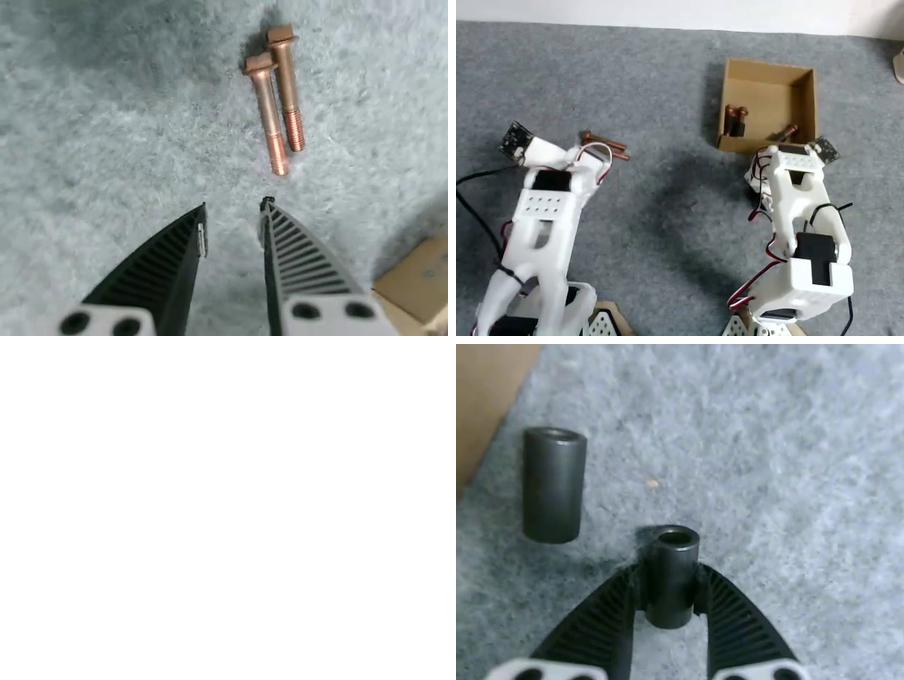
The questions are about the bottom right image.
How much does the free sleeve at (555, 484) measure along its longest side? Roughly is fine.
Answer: around 0.04 m
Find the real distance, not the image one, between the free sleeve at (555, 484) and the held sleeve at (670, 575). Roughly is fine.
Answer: around 0.05 m
